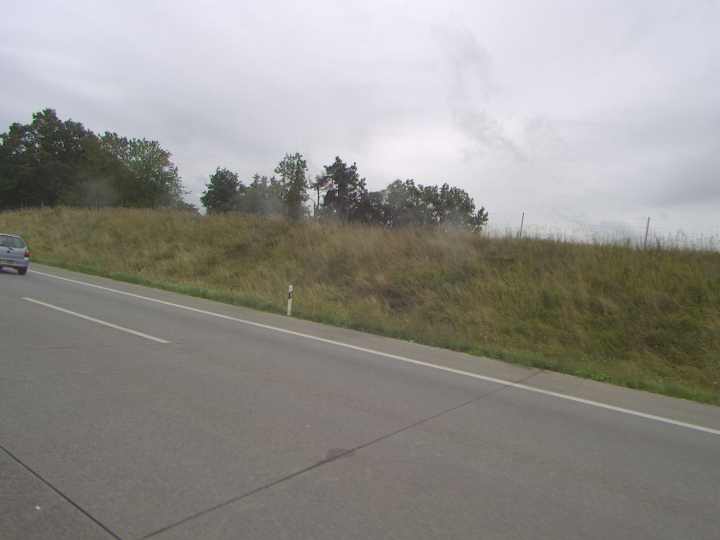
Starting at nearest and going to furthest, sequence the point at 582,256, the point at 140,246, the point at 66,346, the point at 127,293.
the point at 66,346
the point at 127,293
the point at 582,256
the point at 140,246

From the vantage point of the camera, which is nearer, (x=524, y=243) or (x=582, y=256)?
(x=582, y=256)

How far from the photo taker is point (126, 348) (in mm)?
7027

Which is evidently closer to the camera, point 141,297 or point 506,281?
point 141,297

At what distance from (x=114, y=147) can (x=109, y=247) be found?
1464 inches

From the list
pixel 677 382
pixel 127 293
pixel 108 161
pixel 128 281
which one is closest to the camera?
pixel 677 382

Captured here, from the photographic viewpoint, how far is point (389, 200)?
227ft

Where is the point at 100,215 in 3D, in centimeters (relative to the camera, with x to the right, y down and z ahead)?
(-2304, -460, 4108)

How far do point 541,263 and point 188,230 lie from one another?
80.2 ft

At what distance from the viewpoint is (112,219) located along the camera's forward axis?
38.2m

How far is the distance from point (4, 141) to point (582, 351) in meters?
82.8

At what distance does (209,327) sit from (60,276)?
13770 mm

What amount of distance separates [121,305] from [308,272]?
36.6ft

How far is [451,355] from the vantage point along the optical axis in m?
11.3

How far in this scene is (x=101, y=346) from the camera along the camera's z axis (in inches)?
276

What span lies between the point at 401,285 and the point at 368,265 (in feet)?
9.55

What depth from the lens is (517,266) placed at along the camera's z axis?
1832cm

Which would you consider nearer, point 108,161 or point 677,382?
point 677,382

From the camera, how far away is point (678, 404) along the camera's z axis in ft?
27.4

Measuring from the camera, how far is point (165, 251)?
30.6m

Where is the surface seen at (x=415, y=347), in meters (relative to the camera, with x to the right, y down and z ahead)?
(1.50, 2.01, 11.85)

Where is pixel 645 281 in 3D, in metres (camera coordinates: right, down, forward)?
(10.37, 0.40, 15.56)

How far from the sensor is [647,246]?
1720cm
